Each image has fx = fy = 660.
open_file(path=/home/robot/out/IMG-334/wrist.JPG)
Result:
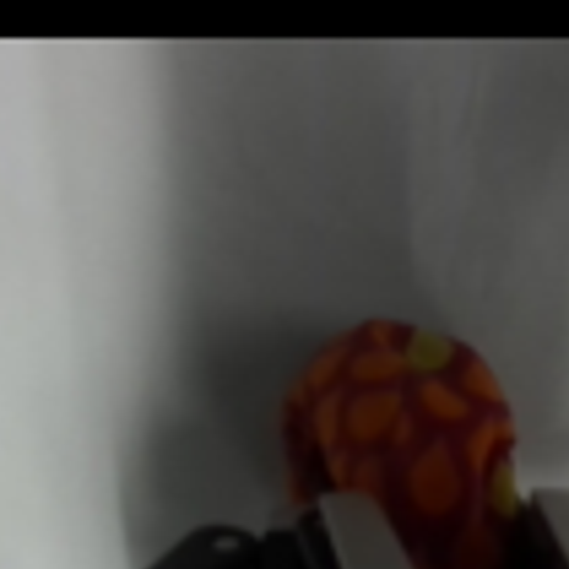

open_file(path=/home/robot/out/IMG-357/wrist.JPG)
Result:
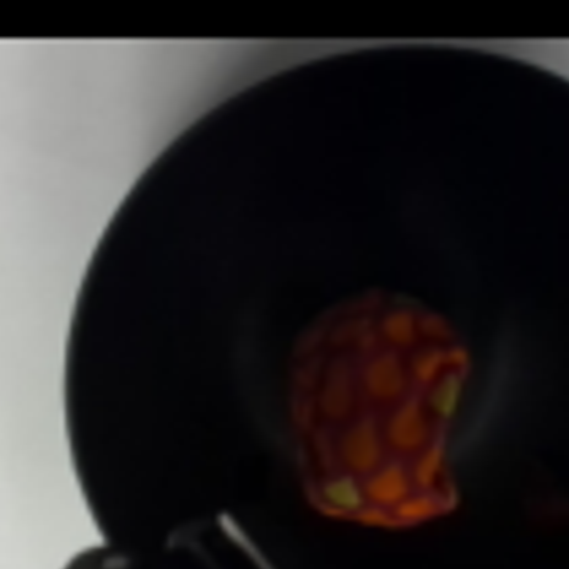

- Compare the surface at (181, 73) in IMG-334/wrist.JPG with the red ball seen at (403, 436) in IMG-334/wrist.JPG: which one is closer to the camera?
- Between the red ball seen at (403, 436) in IMG-334/wrist.JPG and the surface at (181, 73) in IMG-334/wrist.JPG, the nearer to the camera turns out to be the red ball seen at (403, 436) in IMG-334/wrist.JPG.
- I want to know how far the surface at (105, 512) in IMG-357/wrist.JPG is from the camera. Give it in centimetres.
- From the lens, the surface at (105, 512) in IMG-357/wrist.JPG is about 16.6 centimeters away.
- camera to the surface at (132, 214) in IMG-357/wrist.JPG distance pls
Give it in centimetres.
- The surface at (132, 214) in IMG-357/wrist.JPG has a depth from the camera of 16.3 centimeters.
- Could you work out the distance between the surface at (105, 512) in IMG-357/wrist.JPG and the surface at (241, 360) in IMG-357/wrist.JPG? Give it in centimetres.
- Going straight from the surface at (105, 512) in IMG-357/wrist.JPG to the surface at (241, 360) in IMG-357/wrist.JPG covers 7.6 centimeters.
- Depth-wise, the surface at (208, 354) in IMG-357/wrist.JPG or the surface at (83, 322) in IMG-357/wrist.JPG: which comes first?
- For the surface at (208, 354) in IMG-357/wrist.JPG versus the surface at (83, 322) in IMG-357/wrist.JPG, closer to the camera is the surface at (83, 322) in IMG-357/wrist.JPG.
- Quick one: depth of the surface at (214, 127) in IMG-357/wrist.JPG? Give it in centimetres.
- The surface at (214, 127) in IMG-357/wrist.JPG lies at roughly 16.3 centimeters from the camera.
